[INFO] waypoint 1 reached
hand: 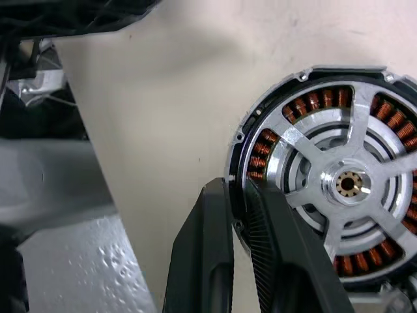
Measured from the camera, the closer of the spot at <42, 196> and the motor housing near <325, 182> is the motor housing near <325, 182>.
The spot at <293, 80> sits 3.9 inches from the camera.
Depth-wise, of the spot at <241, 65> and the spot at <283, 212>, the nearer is the spot at <283, 212>.
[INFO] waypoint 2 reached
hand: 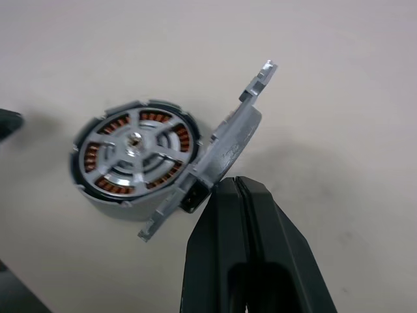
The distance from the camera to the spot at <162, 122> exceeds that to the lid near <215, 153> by 3.6 inches.
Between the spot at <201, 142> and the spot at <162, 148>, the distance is 1.1 inches.
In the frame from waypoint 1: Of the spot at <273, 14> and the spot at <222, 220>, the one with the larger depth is the spot at <273, 14>.
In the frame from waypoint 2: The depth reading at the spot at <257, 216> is 2.7 inches.
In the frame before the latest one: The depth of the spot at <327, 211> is 3.4 inches.
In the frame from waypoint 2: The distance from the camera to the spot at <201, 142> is 7.2 inches.
